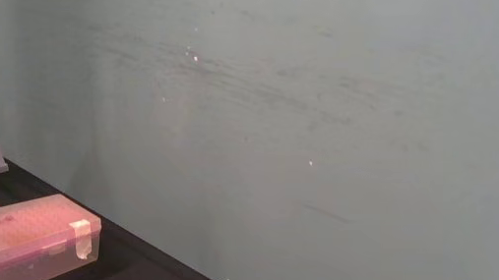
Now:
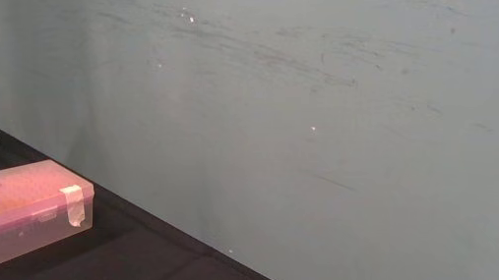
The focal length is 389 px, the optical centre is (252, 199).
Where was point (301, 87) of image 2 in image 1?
[299, 124]
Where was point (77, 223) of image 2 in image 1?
[84, 256]
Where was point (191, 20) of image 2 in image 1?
[195, 58]
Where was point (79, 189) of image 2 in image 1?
[87, 223]
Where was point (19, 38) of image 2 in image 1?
[28, 70]
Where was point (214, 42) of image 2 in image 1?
[216, 80]
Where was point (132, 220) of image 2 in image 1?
[136, 253]
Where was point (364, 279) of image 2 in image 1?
out of view
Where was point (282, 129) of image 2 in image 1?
[281, 163]
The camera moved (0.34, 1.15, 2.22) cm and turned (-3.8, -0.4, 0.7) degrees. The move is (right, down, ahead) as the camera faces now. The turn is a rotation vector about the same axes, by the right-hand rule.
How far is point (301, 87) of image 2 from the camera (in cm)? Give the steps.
In image 1: (299, 124)
Lens distortion: small
Corrected for the turn = (299, 124) rotated by (3.8, 0.4, -0.7) degrees = (301, 96)
Shift in y = 96 - 87 = 9 px, too small to triangulate
Depth by eye ≈ 70.3 cm
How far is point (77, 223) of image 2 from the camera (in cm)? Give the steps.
In image 1: (84, 256)
Lens distortion: small
Corrected for the turn = (84, 256) rotated by (3.8, 0.4, -0.7) degrees = (89, 232)
Shift in x = 89 - 77 = 12 px
Pixels from centre = 89 - 252 = -163 px
Depth = (focal length × move right - pixels from centre × move ahead) / shift = (389 × 0.34 - (-163) × 2.22) / 12 = (132.26 - (-361.86)) / 12 = 494.12 / 12 = 41.2 cm
